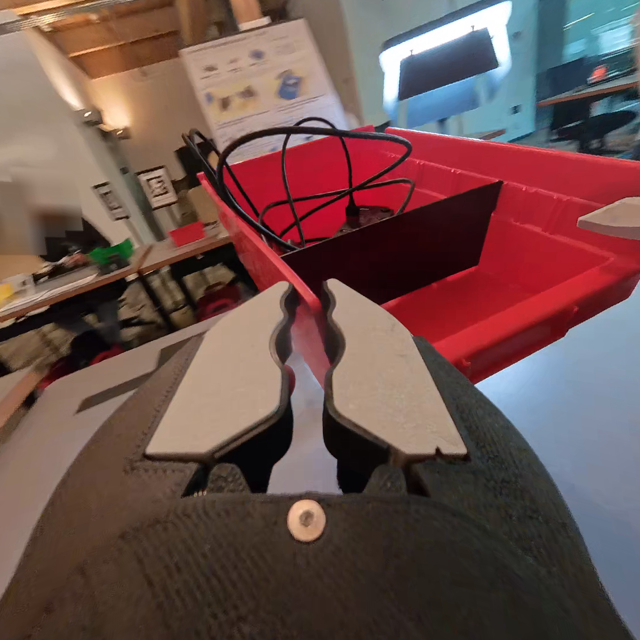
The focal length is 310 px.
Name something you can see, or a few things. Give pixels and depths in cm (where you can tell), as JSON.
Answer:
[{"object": "dark hub", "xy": [367, 214]}, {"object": "black divider", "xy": [400, 251], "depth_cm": 23.1}, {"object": "red plastic bin", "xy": [522, 275], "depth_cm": 24.9}, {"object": "white tabletop", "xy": [603, 458], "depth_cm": 29.6}]

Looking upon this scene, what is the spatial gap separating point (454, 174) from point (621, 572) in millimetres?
320

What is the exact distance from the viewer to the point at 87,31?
169.57 inches

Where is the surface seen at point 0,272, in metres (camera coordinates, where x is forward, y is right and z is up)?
(1.637, -1.740, 0.268)

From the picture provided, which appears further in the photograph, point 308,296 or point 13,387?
point 13,387

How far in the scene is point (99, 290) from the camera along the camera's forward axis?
5.553 ft

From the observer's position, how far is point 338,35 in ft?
13.55

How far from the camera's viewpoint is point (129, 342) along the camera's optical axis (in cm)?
233.4

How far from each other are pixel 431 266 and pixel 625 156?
95.6 cm

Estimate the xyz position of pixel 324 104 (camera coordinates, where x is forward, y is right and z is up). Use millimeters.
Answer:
(668, 8, 479)

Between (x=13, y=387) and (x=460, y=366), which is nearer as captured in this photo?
(x=460, y=366)

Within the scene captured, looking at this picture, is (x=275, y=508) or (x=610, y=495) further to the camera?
(x=610, y=495)

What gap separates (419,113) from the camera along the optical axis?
0.82 metres

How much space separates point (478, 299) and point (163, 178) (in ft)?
9.62

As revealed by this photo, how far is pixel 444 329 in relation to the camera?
9.14 inches

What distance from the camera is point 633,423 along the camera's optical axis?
0.31 meters

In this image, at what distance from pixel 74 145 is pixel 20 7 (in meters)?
1.31

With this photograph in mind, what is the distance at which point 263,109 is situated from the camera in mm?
649
